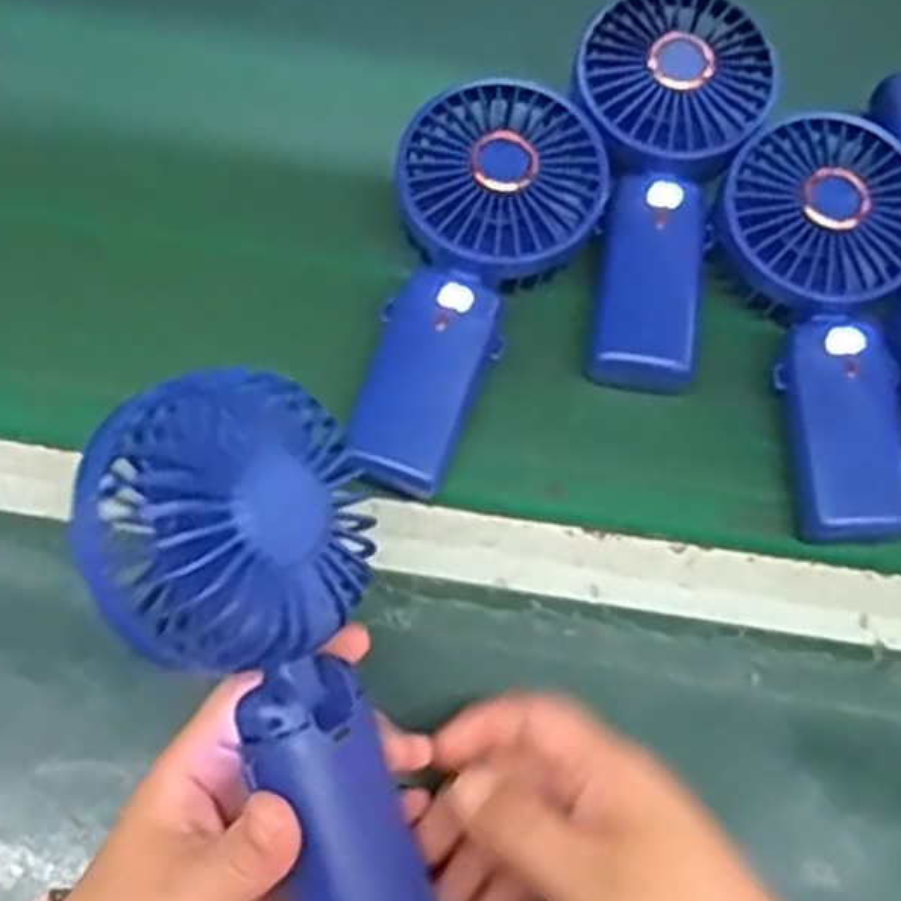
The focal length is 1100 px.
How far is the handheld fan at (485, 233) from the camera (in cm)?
46.7
